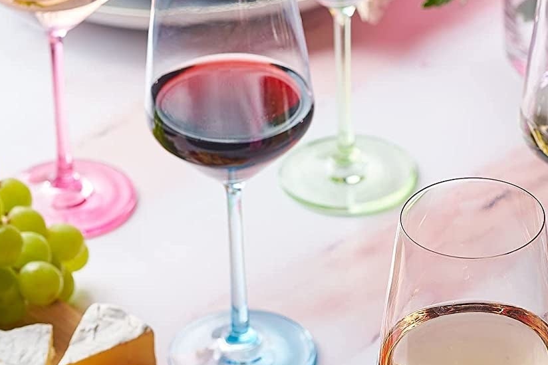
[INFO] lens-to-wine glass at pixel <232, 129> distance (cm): 101.6
